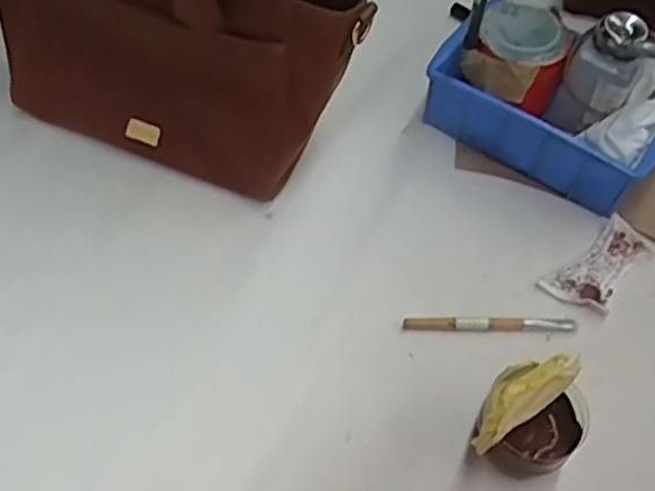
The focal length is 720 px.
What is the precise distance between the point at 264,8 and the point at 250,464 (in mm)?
296

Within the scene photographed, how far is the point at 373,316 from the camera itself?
20.82 inches

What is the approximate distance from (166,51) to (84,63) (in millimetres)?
85

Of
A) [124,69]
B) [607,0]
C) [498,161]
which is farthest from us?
[607,0]

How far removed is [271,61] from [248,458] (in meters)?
0.267

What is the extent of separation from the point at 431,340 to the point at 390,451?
0.088 meters

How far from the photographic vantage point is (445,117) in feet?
2.057

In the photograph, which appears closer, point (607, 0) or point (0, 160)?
point (0, 160)

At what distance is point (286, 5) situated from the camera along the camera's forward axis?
467mm

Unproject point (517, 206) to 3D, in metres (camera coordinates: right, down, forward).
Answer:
(0.162, -0.034, 0.610)

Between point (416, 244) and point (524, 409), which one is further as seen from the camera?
point (416, 244)

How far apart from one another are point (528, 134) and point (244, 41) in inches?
9.70

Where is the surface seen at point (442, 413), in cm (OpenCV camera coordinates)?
(8.0, 11.6, 49.5)

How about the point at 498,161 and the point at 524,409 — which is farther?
the point at 498,161

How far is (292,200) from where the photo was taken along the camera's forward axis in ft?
1.887

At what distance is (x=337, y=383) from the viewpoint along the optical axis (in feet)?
1.624

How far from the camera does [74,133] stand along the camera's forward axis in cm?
60.0

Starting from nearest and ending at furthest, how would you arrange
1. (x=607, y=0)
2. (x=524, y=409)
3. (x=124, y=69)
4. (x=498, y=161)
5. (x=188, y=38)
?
(x=524, y=409), (x=188, y=38), (x=124, y=69), (x=498, y=161), (x=607, y=0)

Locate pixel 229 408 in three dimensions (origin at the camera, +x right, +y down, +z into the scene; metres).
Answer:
(-0.066, 0.109, 0.484)

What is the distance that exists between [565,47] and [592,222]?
0.152 metres

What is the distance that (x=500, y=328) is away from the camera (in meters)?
0.530

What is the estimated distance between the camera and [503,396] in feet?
1.433

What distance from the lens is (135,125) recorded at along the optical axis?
590 millimetres
